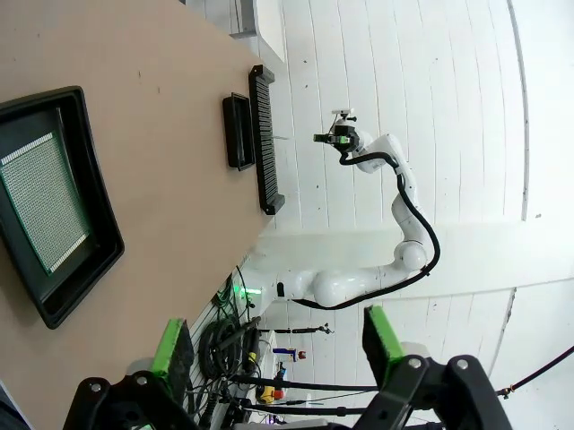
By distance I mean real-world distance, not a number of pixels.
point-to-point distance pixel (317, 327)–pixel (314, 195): 1.0 m
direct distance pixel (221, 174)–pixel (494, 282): 2.2 m
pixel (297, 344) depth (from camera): 2.5 m
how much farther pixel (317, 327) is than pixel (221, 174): 1.7 m
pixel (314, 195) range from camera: 2.2 m
